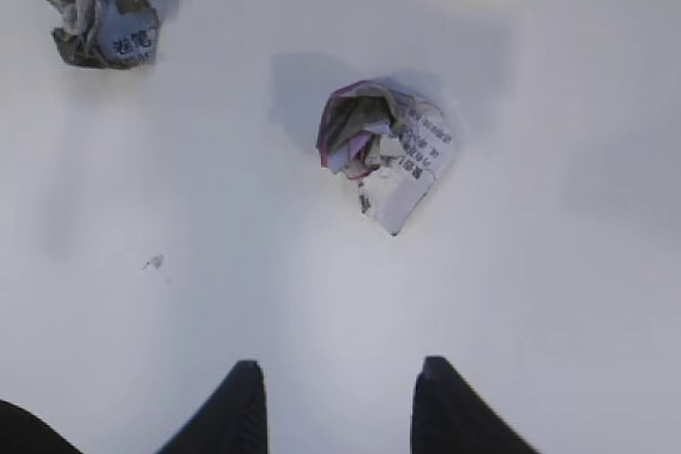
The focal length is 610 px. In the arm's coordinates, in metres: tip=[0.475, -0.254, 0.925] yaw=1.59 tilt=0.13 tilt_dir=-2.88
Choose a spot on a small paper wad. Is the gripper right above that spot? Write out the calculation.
Small paper wad: pixel (384, 136)
Spot straight below the gripper: (339, 216)
Error right in the picture: about 0.016 m
Error up in the picture: about 0.035 m
Picture right, in the arm's axes = (cos(yaw), sin(yaw)) = (cos(1.59), sin(1.59)) = (-0.019, 1.000)
Picture up, in the arm's axes = (-sin(yaw), cos(yaw)) = (-1.000, -0.019)
Move = error right * picture right + error up * picture up = 0.016 * (-0.019, 1.000) + 0.035 * (-1.000, -0.019) = (-0.035, 0.015) m
Goal = tip + move = (0.475, -0.254) + (-0.035, 0.015) = (0.440, -0.239) m
Distance to move = sqrt((-0.035)^2 + 0.015^2) = 0.038 m
Lined up (within 0.02 m)? 0.038 >= 0.02, so no
